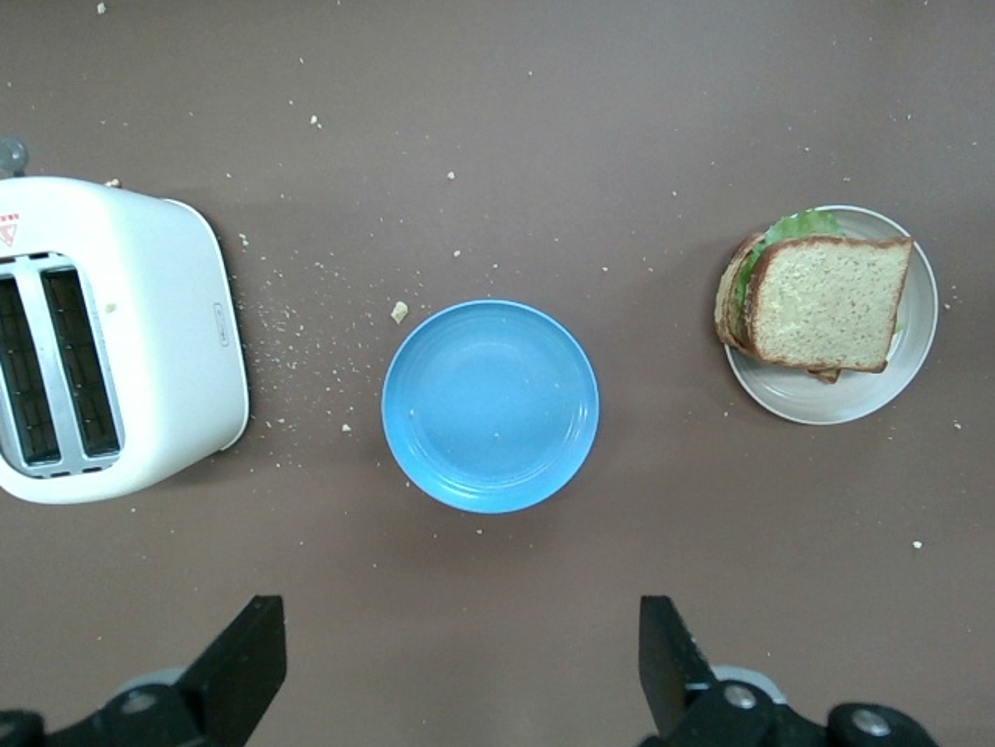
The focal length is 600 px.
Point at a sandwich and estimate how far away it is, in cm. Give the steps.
Location: (810, 294)
Edges: (728, 265), (896, 318)
Span in pixels = sqrt((896 - 728)^2 + (318 - 265)^2) = 176 px
Physical span ≈ 14.4 cm
Depth = focal length * physical span / span in pixels = 600 * 14.4 / 176 = 49.1 cm
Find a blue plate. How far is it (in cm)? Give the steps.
Location: (488, 388)
Edges: (383, 406), (597, 406)
Span in pixels = 597 - 383 = 214 px
Physical span ≈ 19.7 cm
Depth = focal length * physical span / span in pixels = 600 * 19.7 / 214 = 55.2 cm
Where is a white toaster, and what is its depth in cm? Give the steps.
Location: (122, 382)
Edges: (124, 190), (124, 492)
Span in pixels = 492 - 190 = 302 px
Physical span ≈ 21.3 cm
Depth = focal length * physical span / span in pixels = 600 * 21.3 / 302 = 42.3 cm
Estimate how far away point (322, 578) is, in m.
0.597
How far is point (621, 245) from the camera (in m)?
0.554
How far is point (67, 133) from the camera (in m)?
0.531
